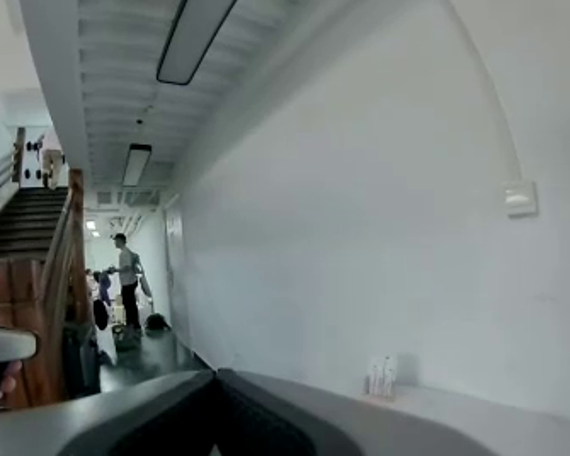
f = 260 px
distance camera the surface at (x=308, y=46)
Answer in a sentence.

Looking through the camera, the surface at (x=308, y=46) is about 125cm away.

Of the surface at (x=322, y=80) and the surface at (x=70, y=387), which one is farther from the camera? Answer in a sentence.

Measured from the camera, the farther of the surface at (x=70, y=387) and the surface at (x=322, y=80) is the surface at (x=70, y=387).

Distance from the surface at (x=363, y=80) to the surface at (x=104, y=305)? Answer in a sentence.

The segment joining the surface at (x=104, y=305) and the surface at (x=363, y=80) has a length of 412cm.

distance from the surface at (x=308, y=46) to the surface at (x=70, y=387)? Answer in a sentence.

distance from the surface at (x=308, y=46) to the surface at (x=70, y=387) is roughly 294cm

What's the camera depth reading for the surface at (x=359, y=339)? Tell me briefly.

The camera is separated from the surface at (x=359, y=339) by 105cm.

I'd like the distance from the camera to the surface at (x=104, y=305). Answer in a sentence.

The distance between the camera and the surface at (x=104, y=305) comes out to 315cm.

What's the range from the camera to the surface at (x=363, y=80)? Answer in a sentence.

The picture puts the surface at (x=363, y=80) at a depth of 102cm.

